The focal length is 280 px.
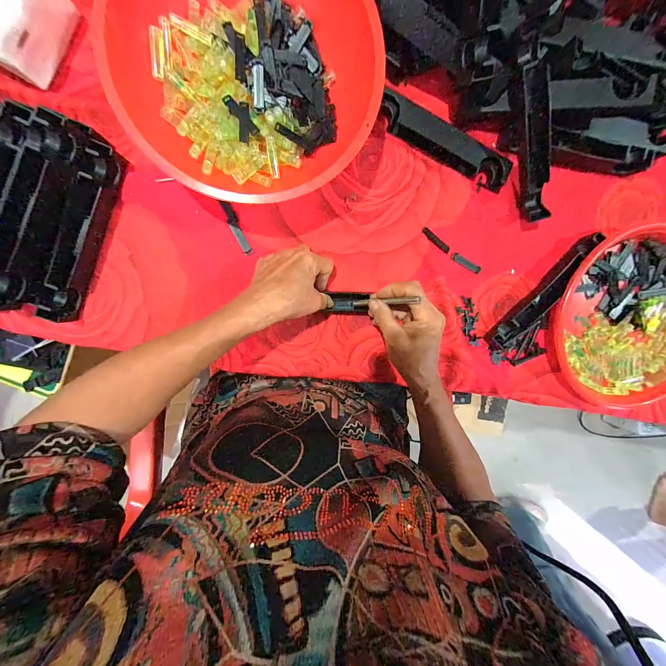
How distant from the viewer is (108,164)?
30.7 centimetres

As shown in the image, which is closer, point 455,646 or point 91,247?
point 455,646

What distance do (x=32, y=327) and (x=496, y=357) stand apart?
586 mm

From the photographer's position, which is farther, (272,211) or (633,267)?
(633,267)

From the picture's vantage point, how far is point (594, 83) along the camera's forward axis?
1.079ft

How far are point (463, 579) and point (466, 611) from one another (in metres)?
0.019

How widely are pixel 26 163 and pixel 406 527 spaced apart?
46.1 centimetres

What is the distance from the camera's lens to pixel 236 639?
129mm

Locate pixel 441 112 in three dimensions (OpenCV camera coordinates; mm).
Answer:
(136, -279, 356)

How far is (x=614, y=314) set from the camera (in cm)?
40.5

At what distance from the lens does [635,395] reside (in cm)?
43.1

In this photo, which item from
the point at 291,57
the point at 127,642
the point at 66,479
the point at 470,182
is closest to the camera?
the point at 127,642

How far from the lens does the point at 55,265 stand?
30.4 centimetres

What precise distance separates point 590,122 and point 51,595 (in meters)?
0.633

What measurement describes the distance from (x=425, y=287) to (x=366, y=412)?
18.4 cm

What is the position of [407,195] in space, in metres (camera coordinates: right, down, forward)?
(0.095, -0.177, 0.363)

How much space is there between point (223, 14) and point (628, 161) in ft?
1.689

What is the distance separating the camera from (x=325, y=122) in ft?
1.037

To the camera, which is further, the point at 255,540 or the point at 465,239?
the point at 465,239

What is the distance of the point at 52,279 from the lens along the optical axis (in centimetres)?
30.6

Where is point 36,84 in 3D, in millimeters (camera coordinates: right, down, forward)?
(-307, -258, 293)

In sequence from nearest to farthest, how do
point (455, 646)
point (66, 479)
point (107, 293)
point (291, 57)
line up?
point (455, 646) < point (66, 479) < point (291, 57) < point (107, 293)

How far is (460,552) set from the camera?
0.217 metres
